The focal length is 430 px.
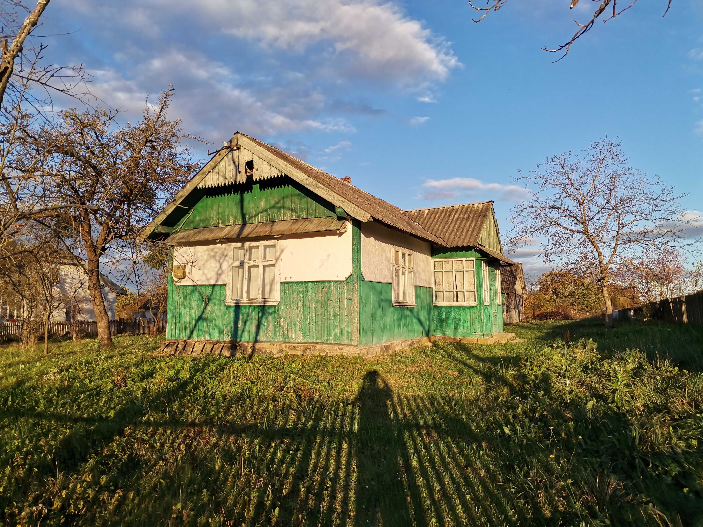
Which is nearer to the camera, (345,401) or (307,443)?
(307,443)

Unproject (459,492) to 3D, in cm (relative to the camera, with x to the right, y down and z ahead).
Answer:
(100, 212, 395)

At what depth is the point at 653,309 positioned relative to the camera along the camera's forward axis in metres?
15.3

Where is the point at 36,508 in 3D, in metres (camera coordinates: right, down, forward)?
(-2.80, 2.18, 3.79)

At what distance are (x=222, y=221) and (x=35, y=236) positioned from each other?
552cm

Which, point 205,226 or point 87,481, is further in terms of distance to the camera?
point 205,226

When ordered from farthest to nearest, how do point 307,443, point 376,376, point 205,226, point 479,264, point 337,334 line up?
point 479,264
point 205,226
point 337,334
point 376,376
point 307,443

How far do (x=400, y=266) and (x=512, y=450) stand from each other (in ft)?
26.9

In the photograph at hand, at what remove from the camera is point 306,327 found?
10633 mm

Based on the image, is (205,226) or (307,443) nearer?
(307,443)

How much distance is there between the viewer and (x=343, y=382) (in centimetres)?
780

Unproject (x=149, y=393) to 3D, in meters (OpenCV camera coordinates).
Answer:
(-3.37, 2.16, 7.11)

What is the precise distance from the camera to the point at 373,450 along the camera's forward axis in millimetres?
5012

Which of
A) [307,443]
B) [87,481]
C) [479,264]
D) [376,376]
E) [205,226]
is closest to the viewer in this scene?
[87,481]

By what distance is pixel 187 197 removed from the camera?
12.3 meters

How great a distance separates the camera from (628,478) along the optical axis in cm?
382

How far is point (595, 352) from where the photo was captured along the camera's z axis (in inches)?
293

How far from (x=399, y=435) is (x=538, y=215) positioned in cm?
1561

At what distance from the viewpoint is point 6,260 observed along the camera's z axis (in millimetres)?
5797

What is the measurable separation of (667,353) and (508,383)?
232 centimetres

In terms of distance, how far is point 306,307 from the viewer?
10.7 metres

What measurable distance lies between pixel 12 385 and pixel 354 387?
6114 millimetres

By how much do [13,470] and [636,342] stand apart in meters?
9.99
